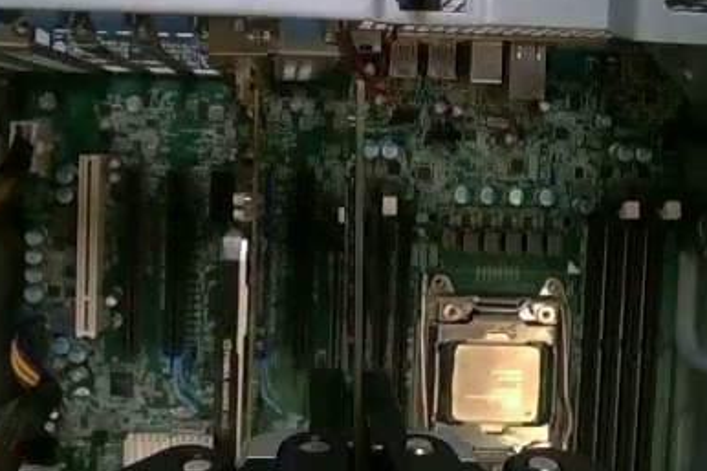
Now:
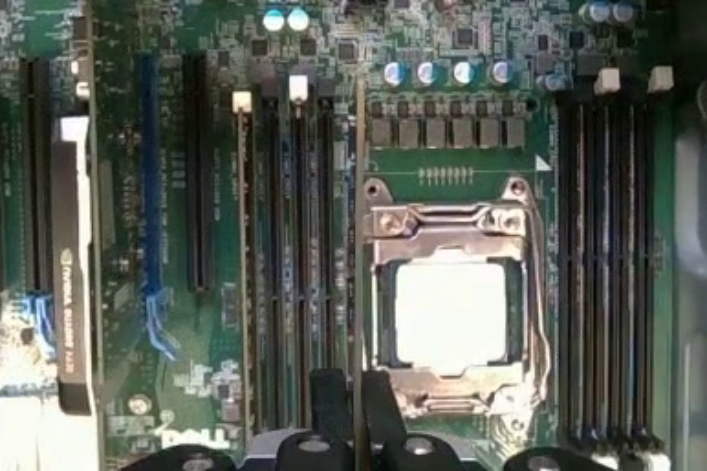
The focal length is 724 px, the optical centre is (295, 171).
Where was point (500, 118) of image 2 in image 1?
[543, 231]
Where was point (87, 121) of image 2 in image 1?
[247, 243]
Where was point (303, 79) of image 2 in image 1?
[393, 199]
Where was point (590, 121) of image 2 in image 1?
[613, 237]
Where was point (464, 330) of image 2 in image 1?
[505, 397]
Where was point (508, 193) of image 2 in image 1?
[545, 290]
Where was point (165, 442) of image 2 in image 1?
out of view
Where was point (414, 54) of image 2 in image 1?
[477, 177]
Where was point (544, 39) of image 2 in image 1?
[580, 170]
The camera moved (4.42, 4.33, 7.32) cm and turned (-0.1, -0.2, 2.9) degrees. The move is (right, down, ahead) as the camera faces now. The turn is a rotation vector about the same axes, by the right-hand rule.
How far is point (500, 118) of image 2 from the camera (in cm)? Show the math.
Match in image 1: (543, 231)
Lens distortion: small
Corrected for the turn = (543, 231) rotated by (0.1, 0.2, -2.9) degrees = (548, 217)
Parallax in y = 217 - 118 = 99 px
Pixels from centre = 217 - 171 = 46 px
Depth = (focal length · move down - pixels from centre · move ahead) / parallax = (724 · 4.33 - 46 · 7.32) / 99 = (3134.92 - 336.72) / 99 = 2798.2 / 99 = 28.3 cm
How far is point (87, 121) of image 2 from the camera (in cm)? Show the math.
Match in image 1: (247, 243)
Lens distortion: small
Corrected for the turn = (247, 243) rotated by (0.1, 0.2, -2.9) degrees = (253, 244)
Parallax in x = 253 - 87 = 166 px
Pixels from centre = 253 - 295 = -42 px
Depth = (focal length · move right - pixels from centre · move ahead) / parallax = (724 · 4.42 - (-42) · 7.32) / 166 = (3200.08 - (-307.44)) / 166 = 3507.52 / 166 = 21.1 cm
